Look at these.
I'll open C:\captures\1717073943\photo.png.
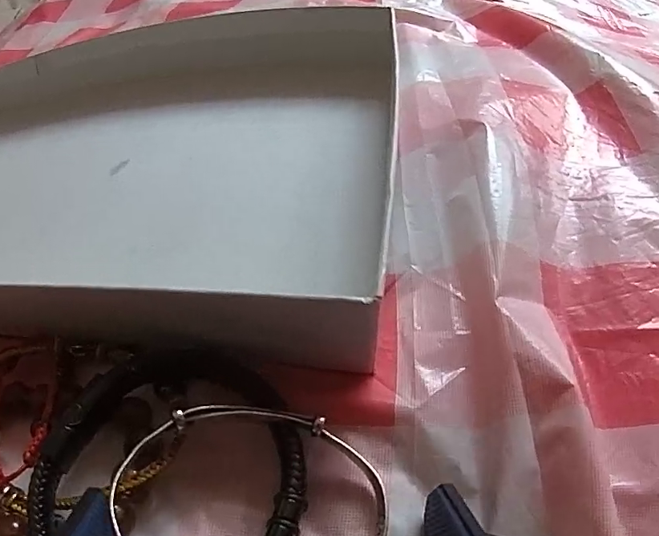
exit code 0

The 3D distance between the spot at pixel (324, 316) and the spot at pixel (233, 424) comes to 0.04 m.
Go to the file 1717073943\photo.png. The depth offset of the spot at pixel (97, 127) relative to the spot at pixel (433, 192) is 0.06 m.
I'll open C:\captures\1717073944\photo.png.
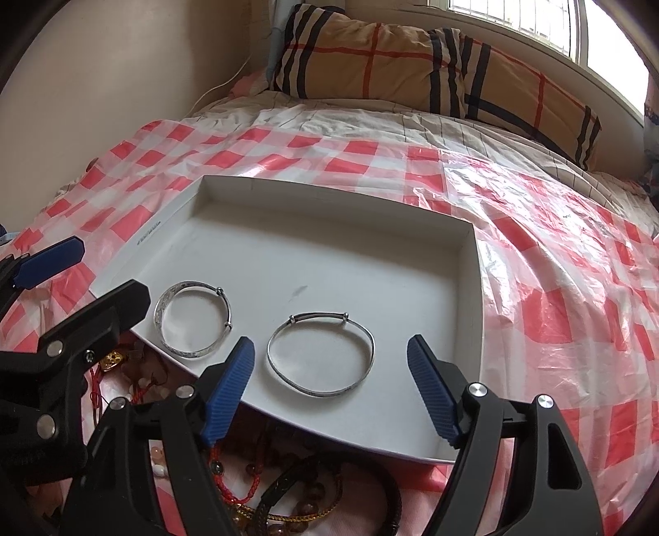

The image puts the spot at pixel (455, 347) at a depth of 0.15 m.
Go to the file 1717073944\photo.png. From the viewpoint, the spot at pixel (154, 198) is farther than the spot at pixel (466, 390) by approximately 0.20 m.
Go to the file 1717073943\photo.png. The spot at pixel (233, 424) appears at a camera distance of 0.13 m.
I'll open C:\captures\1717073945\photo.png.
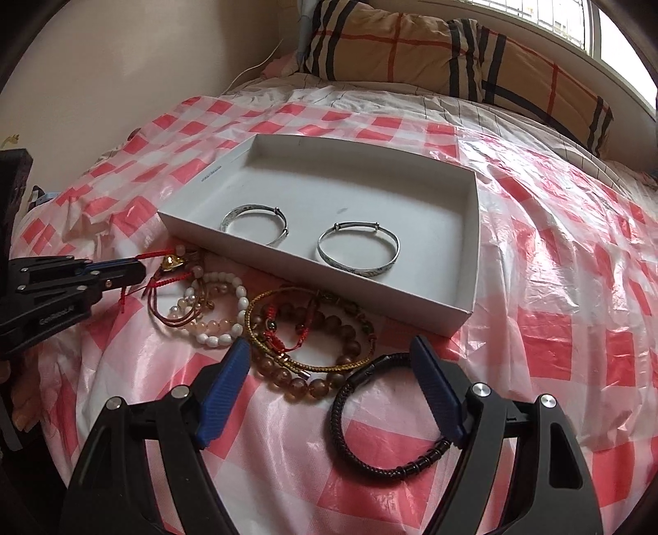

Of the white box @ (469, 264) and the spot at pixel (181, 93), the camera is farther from the spot at pixel (181, 93).
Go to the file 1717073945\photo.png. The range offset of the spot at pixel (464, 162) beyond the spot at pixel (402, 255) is 0.11 m.
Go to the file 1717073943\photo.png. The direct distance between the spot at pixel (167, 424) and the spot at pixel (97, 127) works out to 0.18 m.
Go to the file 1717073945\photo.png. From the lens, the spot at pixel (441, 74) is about 0.55 m away.
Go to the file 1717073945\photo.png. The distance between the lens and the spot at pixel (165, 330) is 0.15 m.
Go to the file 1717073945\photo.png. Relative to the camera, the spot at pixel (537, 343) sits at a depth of 0.13 m.
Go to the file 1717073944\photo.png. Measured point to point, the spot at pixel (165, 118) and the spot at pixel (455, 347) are 0.99 m apart.
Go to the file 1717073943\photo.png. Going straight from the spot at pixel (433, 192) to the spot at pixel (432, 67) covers 0.10 m.
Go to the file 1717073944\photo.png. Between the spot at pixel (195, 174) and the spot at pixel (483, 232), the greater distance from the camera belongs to the spot at pixel (195, 174).
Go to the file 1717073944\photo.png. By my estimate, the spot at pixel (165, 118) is 0.60 m from the camera.
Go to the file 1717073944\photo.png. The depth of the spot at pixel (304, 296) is 0.18 m.
